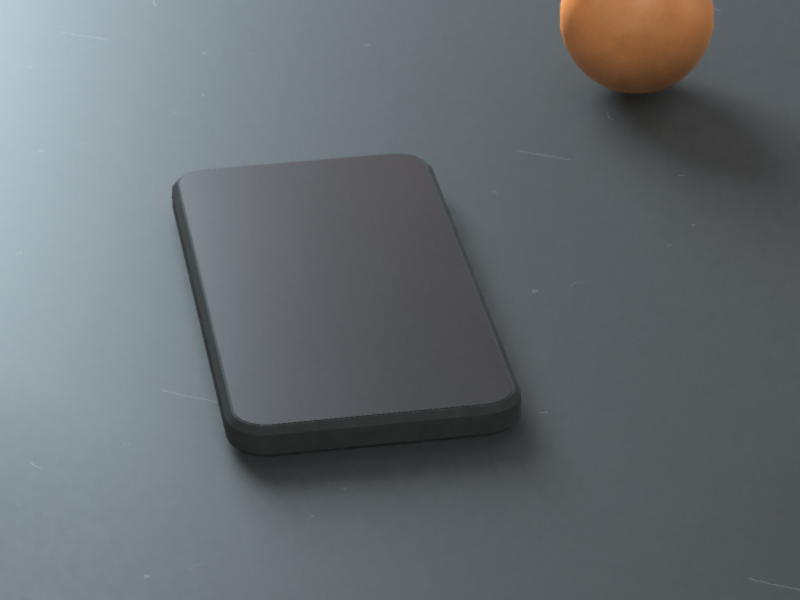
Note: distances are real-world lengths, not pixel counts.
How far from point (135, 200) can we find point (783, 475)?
21.6cm

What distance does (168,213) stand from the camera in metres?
0.904

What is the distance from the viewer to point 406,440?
791 mm

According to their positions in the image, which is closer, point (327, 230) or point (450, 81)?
point (327, 230)

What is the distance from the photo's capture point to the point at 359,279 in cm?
85.0

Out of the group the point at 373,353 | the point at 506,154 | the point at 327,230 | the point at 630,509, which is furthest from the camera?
the point at 506,154

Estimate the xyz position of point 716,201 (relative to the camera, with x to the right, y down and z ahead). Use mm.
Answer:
(83, -26, 904)

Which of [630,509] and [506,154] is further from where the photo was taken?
[506,154]

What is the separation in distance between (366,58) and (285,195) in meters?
0.109

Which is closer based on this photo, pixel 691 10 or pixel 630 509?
pixel 630 509

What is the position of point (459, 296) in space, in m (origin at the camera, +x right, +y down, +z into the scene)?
(0.014, -0.001, 0.841)

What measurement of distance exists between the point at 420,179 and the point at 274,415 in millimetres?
129

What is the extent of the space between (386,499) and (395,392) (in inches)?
1.40

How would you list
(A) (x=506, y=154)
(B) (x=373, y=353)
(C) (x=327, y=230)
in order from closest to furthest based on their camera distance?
(B) (x=373, y=353)
(C) (x=327, y=230)
(A) (x=506, y=154)

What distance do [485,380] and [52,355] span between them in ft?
0.357

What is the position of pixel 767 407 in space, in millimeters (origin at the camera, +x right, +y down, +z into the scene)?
(86, 25, 805)

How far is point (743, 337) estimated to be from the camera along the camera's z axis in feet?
2.744

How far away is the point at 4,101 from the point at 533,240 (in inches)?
6.80

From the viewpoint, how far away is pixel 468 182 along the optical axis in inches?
36.10

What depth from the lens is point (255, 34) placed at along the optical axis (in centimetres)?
100.9

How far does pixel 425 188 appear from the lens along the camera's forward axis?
0.895 metres

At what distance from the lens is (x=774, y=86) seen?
969mm

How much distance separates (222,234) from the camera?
873mm
